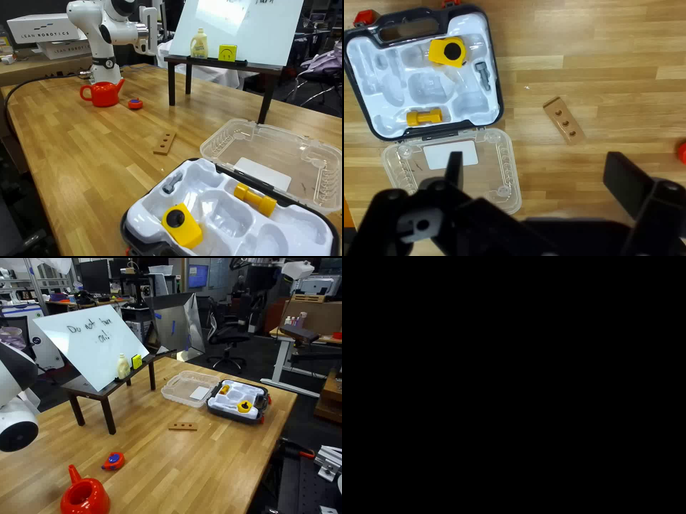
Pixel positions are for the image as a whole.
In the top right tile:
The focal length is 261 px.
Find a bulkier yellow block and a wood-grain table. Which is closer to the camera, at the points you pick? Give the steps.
Bulkier yellow block: pixel (441, 51), depth ~ 46.3 cm
Wood-grain table: pixel (614, 82), depth ~ 52.9 cm
Compare the depths: 46.3 < 52.9
Answer: bulkier yellow block
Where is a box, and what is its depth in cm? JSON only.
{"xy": [428, 87], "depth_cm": 51.5}
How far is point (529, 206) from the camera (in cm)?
66.9
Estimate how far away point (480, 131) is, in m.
0.567
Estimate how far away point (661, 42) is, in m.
0.500
